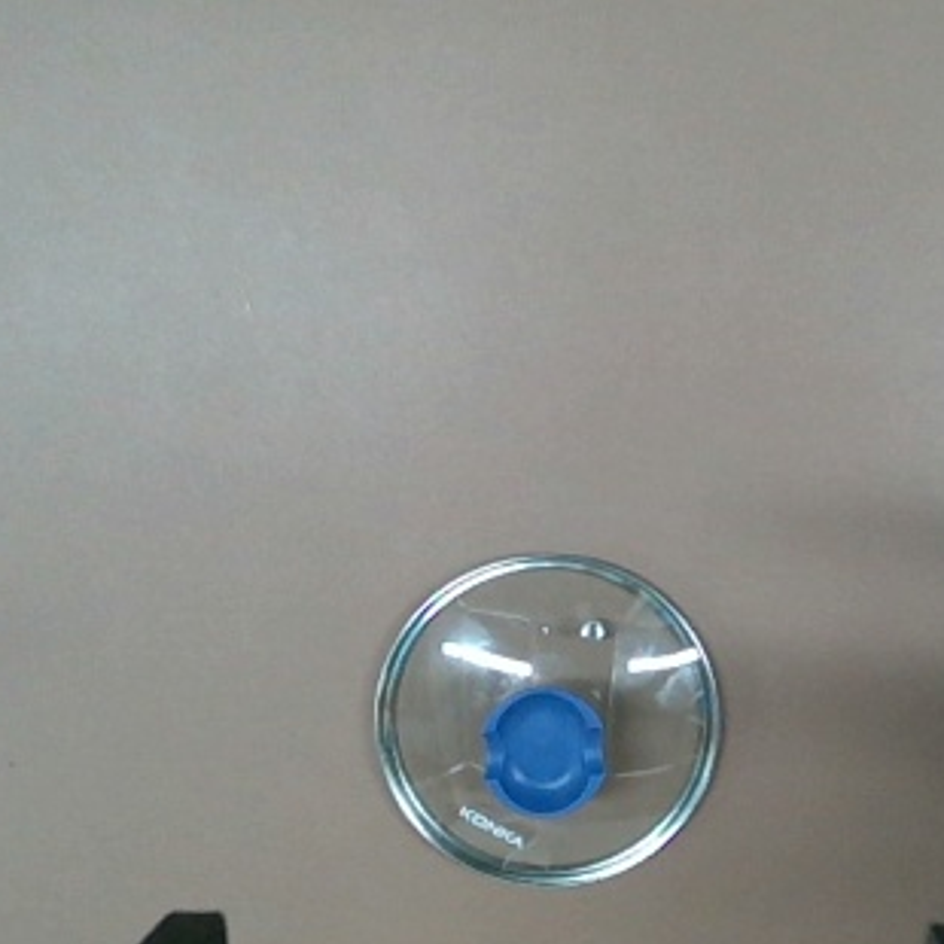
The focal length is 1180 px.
### the blue knob, width
(in cm) Round it. Just the number.
5

### The blue knob — depth? (in cm) Round it. Just the number.
54

